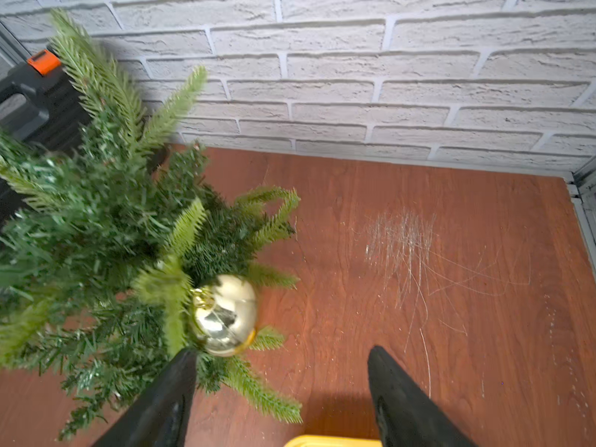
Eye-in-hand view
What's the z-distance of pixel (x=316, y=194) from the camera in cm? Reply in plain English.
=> Maybe 54.7 centimeters.
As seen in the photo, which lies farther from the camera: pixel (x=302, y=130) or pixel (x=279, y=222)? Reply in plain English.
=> Pixel (x=302, y=130) is the more distant one.
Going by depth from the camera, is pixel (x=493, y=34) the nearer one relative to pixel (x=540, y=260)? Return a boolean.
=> true
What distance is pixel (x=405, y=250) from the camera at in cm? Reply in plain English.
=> Somewhere near 47.4 centimeters.
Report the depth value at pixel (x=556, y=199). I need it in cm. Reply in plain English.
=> Its depth is about 49.0 centimeters.
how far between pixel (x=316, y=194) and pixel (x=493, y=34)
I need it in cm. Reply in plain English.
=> Looks like 35.1 centimeters.
